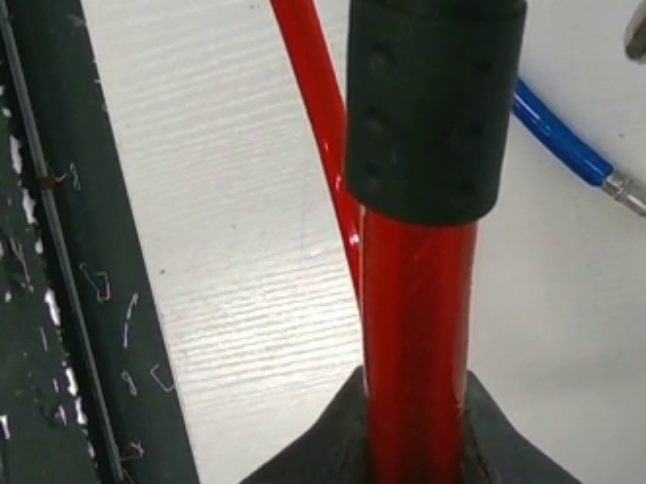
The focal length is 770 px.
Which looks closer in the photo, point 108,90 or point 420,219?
point 420,219

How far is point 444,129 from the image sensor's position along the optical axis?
68 mm

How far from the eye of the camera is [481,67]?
2.56 inches

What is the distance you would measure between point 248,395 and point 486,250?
0.12 m

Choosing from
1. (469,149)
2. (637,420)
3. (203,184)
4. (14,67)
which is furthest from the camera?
(14,67)

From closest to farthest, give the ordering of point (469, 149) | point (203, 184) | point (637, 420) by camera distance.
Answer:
point (469, 149), point (637, 420), point (203, 184)

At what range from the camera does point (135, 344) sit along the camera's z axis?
0.37 m

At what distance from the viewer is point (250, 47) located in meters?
0.35

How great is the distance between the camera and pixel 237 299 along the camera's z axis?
0.35 meters

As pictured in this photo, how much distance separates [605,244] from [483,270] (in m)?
0.05

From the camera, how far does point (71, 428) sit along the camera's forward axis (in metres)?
0.36

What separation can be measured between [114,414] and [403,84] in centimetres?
33.6

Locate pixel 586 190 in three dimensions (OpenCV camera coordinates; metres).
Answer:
(0.113, -0.022, 0.318)

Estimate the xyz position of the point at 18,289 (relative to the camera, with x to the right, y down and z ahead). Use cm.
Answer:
(-13.7, 2.2, 36.6)

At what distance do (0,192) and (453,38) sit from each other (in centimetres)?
34.1

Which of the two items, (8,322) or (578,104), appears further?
(8,322)

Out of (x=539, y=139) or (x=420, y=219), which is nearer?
(x=420, y=219)

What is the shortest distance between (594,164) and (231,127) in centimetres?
15.8

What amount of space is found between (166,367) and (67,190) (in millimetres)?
96

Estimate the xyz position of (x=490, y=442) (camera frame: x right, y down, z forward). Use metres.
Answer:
(0.022, 0.027, 0.099)

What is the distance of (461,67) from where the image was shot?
2.54 inches

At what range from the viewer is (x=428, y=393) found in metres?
0.09

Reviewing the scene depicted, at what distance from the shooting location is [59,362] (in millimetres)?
363
